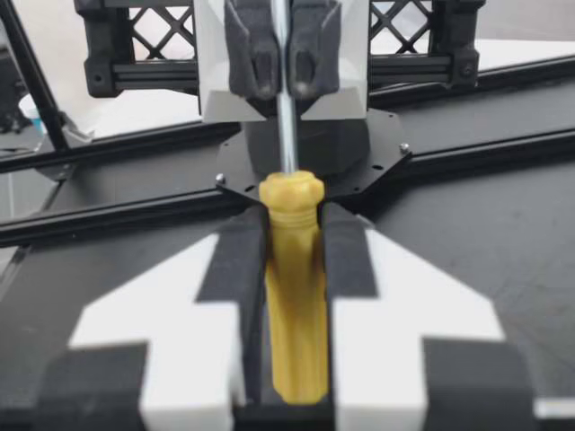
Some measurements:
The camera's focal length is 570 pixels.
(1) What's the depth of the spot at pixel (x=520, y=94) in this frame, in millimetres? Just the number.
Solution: 715
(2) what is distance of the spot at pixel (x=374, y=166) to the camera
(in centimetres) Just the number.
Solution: 57.1
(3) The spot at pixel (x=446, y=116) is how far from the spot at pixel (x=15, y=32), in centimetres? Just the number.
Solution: 51.9
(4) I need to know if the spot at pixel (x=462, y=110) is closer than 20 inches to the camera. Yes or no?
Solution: No.
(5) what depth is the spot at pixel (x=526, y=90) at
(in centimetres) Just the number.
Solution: 72.1
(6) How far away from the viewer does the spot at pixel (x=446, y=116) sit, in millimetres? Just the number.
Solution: 699
